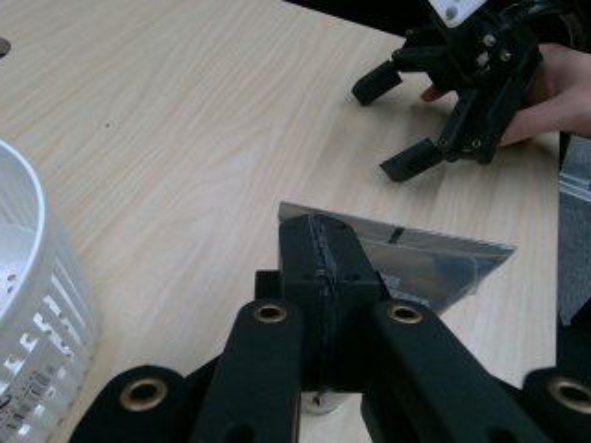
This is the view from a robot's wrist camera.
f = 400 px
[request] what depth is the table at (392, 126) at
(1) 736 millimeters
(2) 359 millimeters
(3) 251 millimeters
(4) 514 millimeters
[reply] (2) 359 millimeters
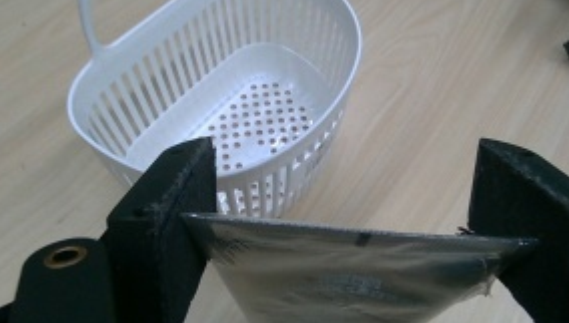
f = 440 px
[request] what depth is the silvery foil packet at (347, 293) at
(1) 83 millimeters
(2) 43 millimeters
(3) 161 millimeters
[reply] (1) 83 millimeters
